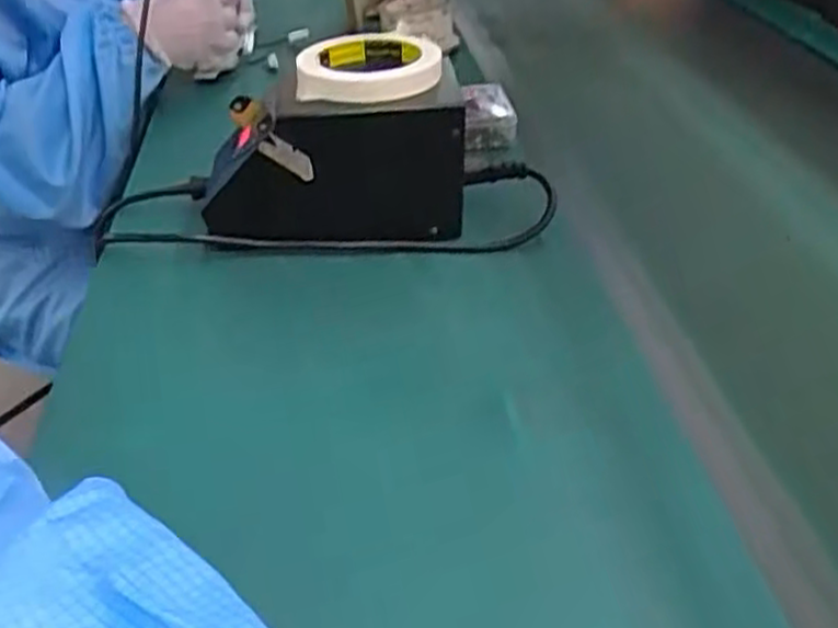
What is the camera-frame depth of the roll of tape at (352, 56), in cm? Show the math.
Opposite edges: (296, 68), (442, 68)
True size across the view ≈ 10.5 cm
Apparent size = 442 − 296 = 146 px
Focal length ≈ 820 px
Depth = focal length × true size ÷ apparent size = 820 × 10.5 ÷ 146 = 59.0 cm
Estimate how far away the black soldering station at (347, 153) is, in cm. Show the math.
Opposite edges: (214, 156), (464, 156)
True size across the view ≈ 18.1 cm
Apparent size = 464 − 214 = 250 px
Depth = focal length × true size ÷ apparent size = 820 × 18.1 ÷ 250 = 59.4 cm
